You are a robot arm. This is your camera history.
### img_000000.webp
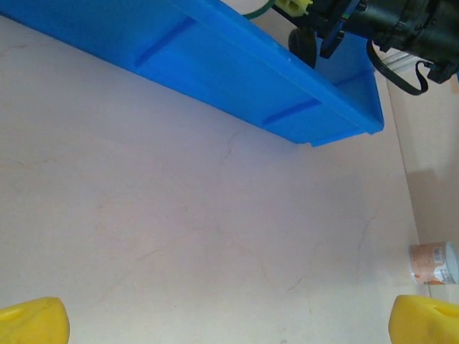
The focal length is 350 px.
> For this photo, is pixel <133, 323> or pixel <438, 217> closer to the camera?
Pixel <133, 323> sits closer.
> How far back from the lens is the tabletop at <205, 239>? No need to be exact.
Approximately 27 cm.
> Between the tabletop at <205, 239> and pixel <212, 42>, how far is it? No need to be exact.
Approximately 15 cm.
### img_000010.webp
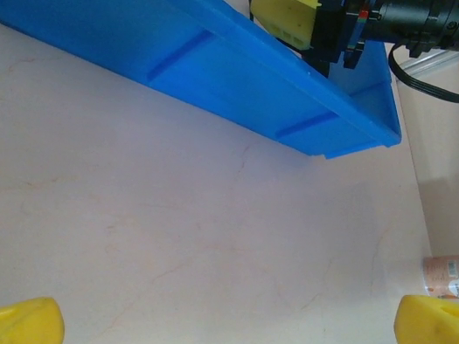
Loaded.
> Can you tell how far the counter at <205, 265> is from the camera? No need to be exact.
Looks like 25 cm.
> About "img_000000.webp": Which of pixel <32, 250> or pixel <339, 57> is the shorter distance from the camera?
Pixel <32, 250> is closer.
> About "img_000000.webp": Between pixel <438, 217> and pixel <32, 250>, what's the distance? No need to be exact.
I'd say 78 cm.
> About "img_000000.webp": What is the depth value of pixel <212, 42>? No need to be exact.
About 22 cm from the camera.
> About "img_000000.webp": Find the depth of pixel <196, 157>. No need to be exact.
29 cm, roughly.
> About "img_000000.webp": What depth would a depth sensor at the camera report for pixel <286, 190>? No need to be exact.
Roughly 38 cm.
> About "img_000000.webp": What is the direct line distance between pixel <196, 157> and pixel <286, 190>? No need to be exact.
13 cm
